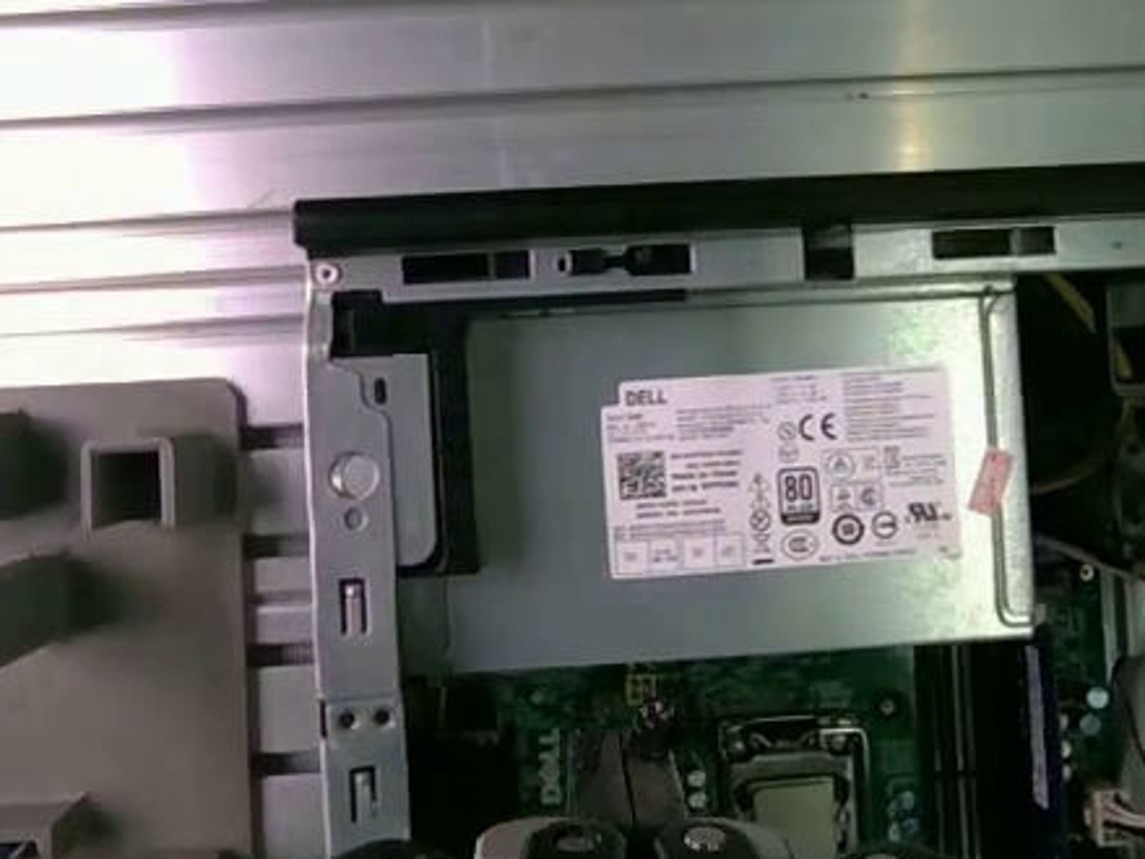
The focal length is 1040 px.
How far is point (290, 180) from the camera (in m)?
0.380
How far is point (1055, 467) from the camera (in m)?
0.330
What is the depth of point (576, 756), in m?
0.362
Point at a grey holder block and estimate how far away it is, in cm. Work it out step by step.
Position in the image: (162, 482)
Edges: (80, 484), (218, 480)
Span in the image = √((218 - 80)² + (484 - 480)²) = 138 px
True span ≈ 4.5 cm
Depth = focal length × true span / span in the image = 1040 × 4.5 / 138 = 33.9 cm
